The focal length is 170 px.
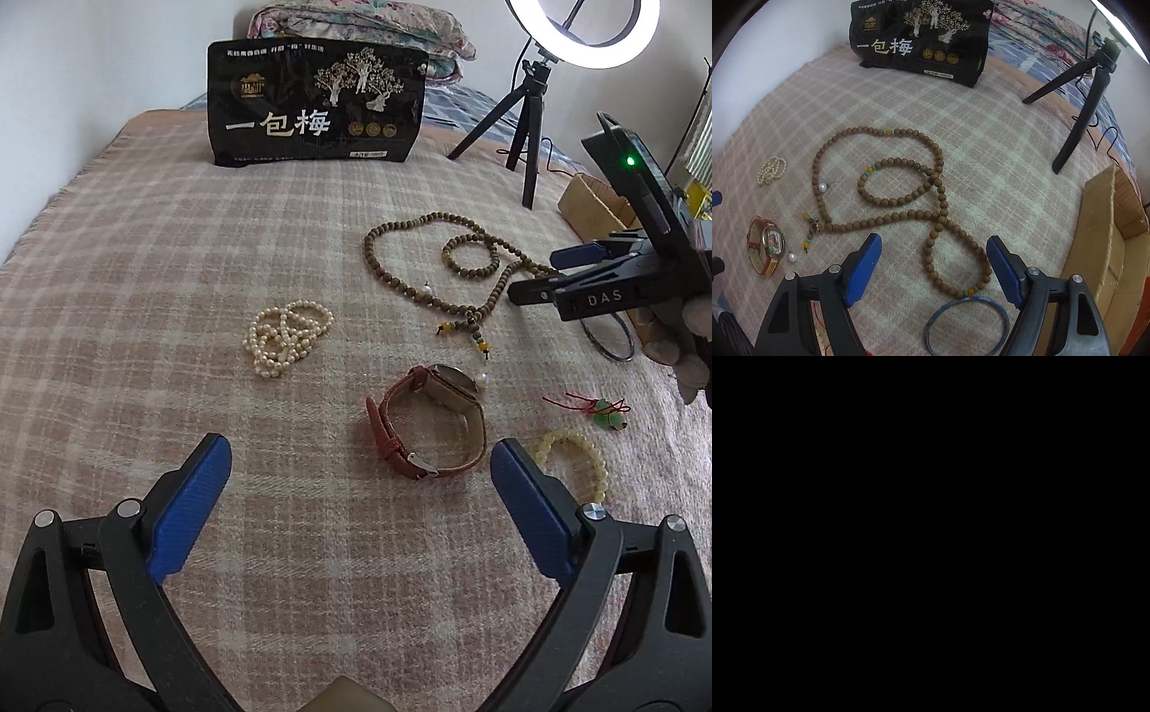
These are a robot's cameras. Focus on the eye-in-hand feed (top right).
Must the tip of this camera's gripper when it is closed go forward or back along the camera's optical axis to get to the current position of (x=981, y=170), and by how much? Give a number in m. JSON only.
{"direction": "forward", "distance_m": 0.027}

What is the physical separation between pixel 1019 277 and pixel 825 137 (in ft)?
0.711

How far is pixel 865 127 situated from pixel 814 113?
0.333 ft

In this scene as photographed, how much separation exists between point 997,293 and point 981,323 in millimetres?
29

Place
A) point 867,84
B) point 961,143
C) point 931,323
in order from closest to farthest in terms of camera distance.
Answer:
point 931,323, point 961,143, point 867,84

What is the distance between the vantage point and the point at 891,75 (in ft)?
0.716

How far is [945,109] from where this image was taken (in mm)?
188

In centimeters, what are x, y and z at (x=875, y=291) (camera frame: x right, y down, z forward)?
(-4.4, 7.7, 10.7)

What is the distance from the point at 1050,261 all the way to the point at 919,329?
132mm

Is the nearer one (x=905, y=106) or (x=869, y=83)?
(x=905, y=106)

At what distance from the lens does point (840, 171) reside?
0.477ft

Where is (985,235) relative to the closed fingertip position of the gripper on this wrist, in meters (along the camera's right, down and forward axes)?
(0.043, 0.000, 0.002)

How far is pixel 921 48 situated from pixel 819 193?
23.6 cm

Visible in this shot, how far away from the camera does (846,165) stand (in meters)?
0.148

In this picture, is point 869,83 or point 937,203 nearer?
point 937,203

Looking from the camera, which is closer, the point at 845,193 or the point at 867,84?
the point at 845,193

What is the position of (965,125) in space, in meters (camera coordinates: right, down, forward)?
(0.038, -0.074, 0.179)

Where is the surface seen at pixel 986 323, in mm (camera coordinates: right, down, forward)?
(44, 107, 100)

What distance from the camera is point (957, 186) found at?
147 mm

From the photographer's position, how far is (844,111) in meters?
0.179

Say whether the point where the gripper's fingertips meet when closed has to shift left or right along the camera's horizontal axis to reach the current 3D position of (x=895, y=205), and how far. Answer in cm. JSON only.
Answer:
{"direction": "left", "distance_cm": 3.0}

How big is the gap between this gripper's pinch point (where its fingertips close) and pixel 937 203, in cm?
2.9

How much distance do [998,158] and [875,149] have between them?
125 mm

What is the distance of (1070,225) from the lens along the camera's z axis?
13.8 centimetres

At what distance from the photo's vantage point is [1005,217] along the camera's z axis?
139 mm

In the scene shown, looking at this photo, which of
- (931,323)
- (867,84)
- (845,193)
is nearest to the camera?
(931,323)

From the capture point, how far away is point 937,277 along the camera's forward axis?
0.113 m
